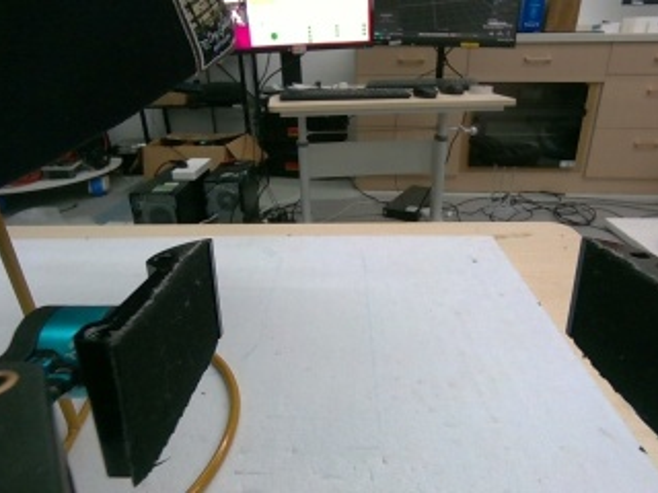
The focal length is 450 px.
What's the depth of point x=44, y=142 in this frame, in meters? That's 0.101 meters.
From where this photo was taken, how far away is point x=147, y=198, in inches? That's 62.6 inches.
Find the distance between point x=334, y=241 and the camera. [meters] It's roughly 0.428 meters from the lens.
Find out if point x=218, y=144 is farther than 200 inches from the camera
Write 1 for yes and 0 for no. 0
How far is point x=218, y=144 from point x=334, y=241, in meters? I get 2.204 meters.
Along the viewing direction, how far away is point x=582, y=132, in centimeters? 238.6 centimeters, roughly.
